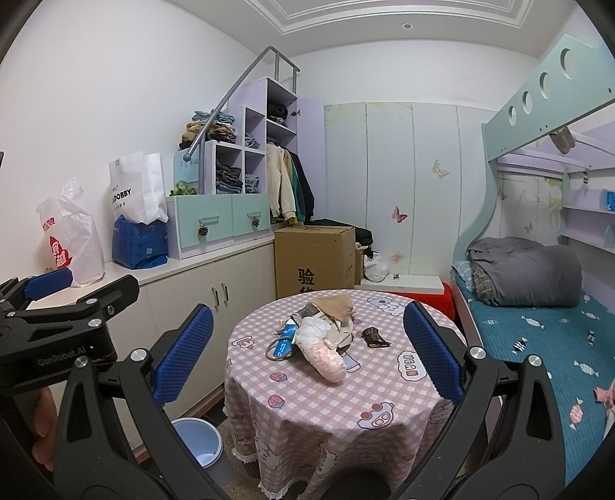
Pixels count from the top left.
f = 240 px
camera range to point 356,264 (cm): 170.3
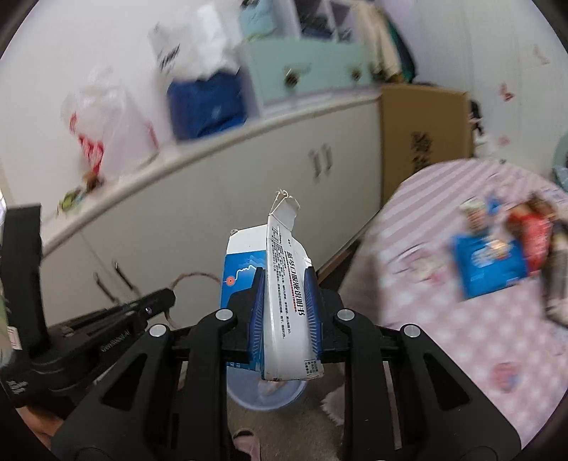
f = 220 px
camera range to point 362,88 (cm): 95.6
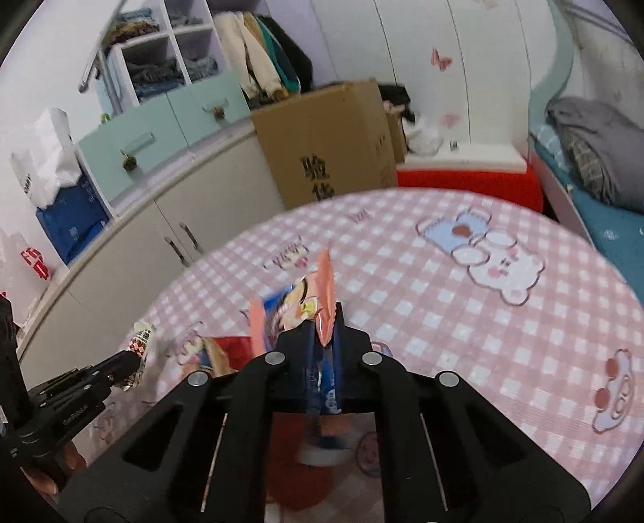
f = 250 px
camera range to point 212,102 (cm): 81.8
